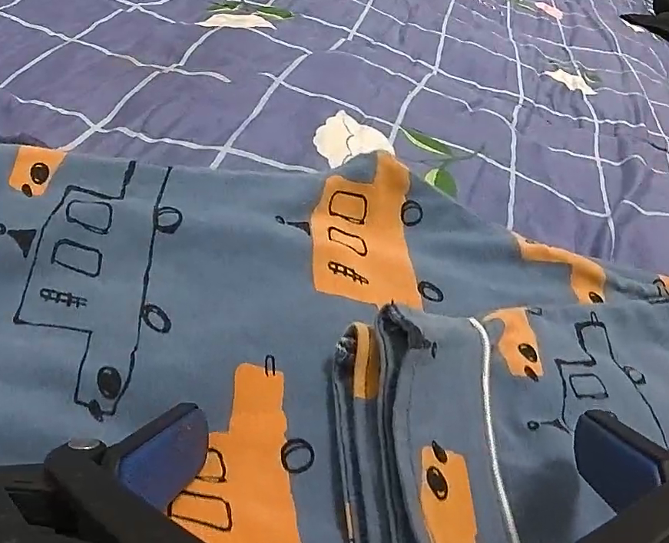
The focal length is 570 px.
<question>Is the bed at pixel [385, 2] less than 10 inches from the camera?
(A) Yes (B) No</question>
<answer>B</answer>
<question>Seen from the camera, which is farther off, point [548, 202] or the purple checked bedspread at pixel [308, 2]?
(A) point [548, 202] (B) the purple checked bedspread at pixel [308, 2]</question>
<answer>B</answer>
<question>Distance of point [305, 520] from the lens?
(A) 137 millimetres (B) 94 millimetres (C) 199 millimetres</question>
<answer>A</answer>
